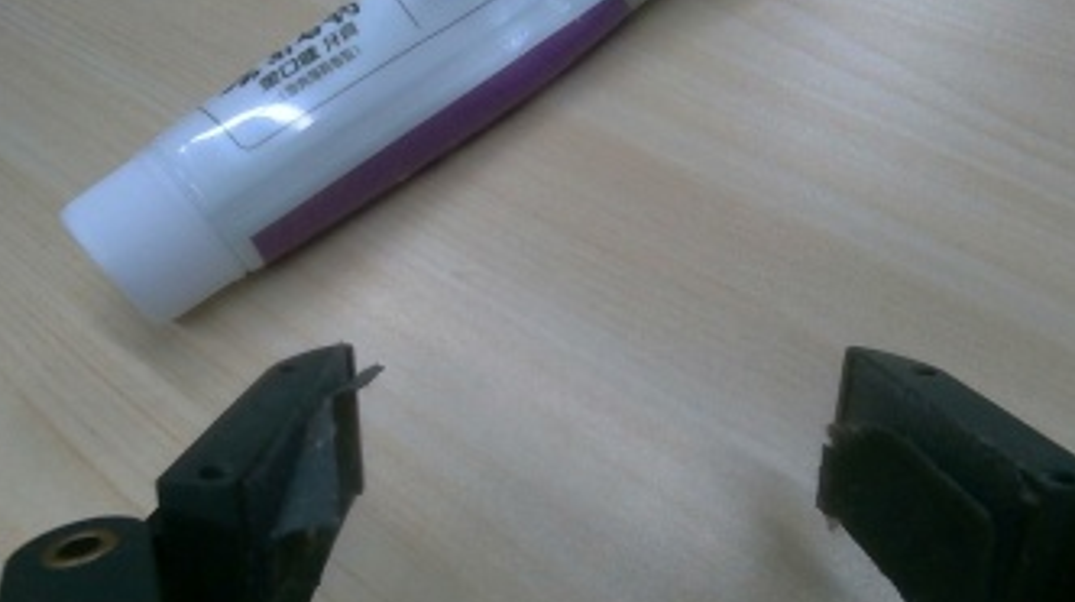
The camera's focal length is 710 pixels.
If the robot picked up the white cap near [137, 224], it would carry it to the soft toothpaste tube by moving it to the right in the frame.
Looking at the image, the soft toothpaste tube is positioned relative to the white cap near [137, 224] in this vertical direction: up.
